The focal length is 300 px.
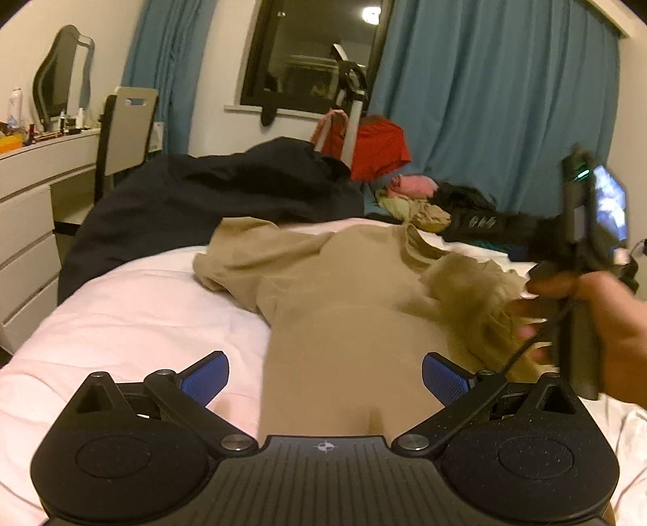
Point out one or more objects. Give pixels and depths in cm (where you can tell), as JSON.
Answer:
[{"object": "white bed", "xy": [142, 308], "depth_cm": 26.7}, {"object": "tan T-shirt", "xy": [344, 300], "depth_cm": 33.0}, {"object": "dark garment", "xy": [194, 202], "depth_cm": 37.4}, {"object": "white dresser", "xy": [28, 194]}]

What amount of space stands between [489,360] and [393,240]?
0.263 meters

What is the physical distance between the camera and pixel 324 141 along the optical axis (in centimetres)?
106.4

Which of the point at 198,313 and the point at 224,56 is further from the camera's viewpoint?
the point at 224,56

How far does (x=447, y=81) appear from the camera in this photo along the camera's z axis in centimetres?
120.7

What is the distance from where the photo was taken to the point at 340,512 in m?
0.041

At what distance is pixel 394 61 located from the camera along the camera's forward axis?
117.0cm

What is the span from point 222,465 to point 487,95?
1811 millimetres

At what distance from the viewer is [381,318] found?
0.312 metres

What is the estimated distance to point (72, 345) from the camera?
0.199 m

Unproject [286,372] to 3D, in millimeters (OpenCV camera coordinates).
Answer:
(-33, 74, 239)

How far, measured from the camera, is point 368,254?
1.366ft

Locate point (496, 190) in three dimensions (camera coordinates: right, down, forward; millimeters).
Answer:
(983, -531, 1484)

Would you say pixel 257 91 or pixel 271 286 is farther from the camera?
pixel 257 91

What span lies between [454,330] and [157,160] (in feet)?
1.479

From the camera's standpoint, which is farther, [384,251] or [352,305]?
[384,251]

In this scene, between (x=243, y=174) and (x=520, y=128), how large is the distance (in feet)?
5.537

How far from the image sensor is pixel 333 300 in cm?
32.7
